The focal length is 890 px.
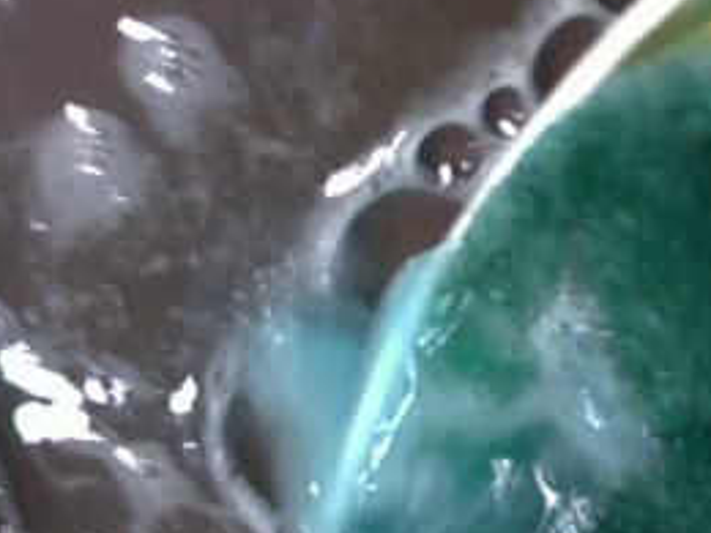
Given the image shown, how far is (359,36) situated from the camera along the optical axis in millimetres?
80

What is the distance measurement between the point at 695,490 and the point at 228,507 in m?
0.050

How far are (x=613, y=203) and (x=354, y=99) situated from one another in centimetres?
2.6

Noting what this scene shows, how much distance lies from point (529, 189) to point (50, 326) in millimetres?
48

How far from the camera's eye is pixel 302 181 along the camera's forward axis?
0.084 m

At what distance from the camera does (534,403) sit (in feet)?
0.259

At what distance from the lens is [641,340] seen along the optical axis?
7.8 cm

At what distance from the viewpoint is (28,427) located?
97mm

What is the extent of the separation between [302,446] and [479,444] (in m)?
0.023

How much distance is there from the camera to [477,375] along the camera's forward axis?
0.082 m

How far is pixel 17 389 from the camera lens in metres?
0.095

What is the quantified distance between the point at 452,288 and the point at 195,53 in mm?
31

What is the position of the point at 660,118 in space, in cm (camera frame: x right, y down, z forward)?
(3.0, -1.5, 8.5)

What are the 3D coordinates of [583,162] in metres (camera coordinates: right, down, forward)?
(0.022, -0.010, 0.085)

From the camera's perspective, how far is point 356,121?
82 mm

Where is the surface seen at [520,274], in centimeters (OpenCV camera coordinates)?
(1.6, 0.1, 8.3)

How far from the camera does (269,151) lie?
0.272 ft

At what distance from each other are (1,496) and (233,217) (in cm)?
4.2
